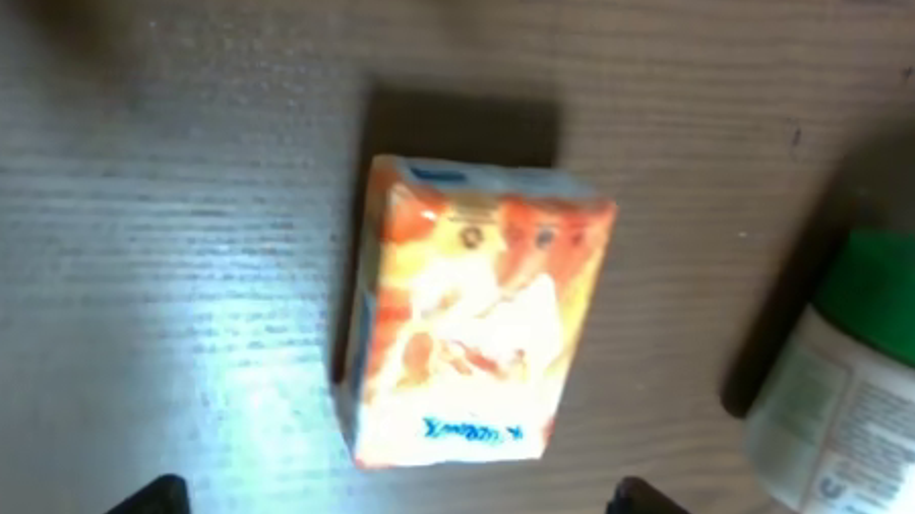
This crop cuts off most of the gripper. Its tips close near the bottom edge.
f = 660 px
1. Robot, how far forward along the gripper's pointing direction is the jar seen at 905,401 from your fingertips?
7.4 cm or so.
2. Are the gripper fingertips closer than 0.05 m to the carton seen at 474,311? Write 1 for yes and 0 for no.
0
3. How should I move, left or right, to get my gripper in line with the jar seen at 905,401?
Pretty sure it's right.
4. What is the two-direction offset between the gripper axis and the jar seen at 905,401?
The gripper should go 13.9 cm to the right and 3.5 cm down.
